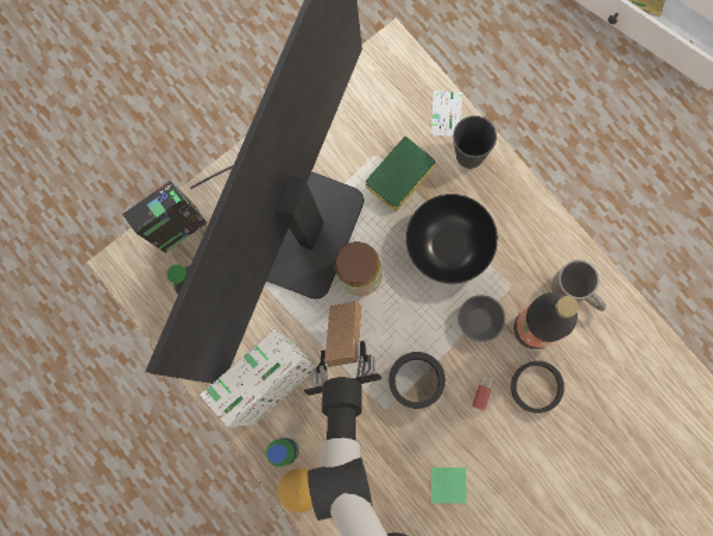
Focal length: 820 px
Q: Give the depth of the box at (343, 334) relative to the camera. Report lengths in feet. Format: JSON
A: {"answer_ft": 4}
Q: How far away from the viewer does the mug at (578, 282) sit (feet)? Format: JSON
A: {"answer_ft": 5}
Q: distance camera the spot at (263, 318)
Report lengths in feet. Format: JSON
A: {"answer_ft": 5}
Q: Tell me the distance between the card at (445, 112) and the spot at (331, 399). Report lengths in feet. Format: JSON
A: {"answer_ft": 2}
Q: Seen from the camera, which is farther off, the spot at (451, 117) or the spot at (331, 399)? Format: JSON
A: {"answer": "spot at (451, 117)"}
